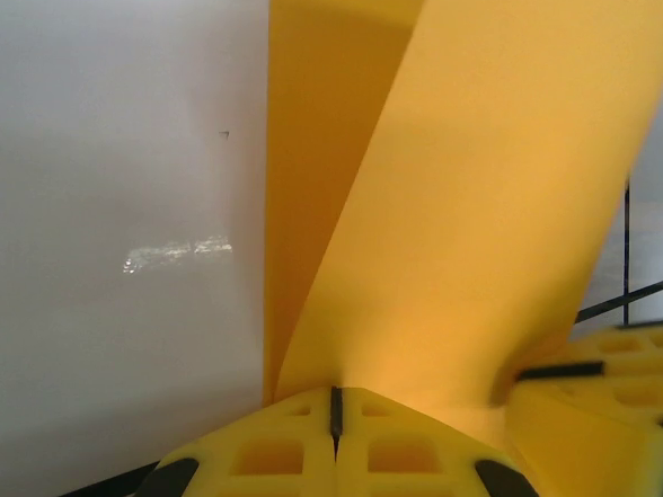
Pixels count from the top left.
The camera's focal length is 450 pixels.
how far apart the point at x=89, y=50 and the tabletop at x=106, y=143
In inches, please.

0.6 in.

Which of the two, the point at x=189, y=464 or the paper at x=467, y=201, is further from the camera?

The paper at x=467, y=201.

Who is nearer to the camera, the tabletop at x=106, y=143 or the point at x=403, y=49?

The tabletop at x=106, y=143.

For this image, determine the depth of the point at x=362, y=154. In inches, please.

3.8 in.

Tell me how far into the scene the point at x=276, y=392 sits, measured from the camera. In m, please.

0.089 m.

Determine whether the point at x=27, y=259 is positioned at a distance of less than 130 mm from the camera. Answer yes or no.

Yes.

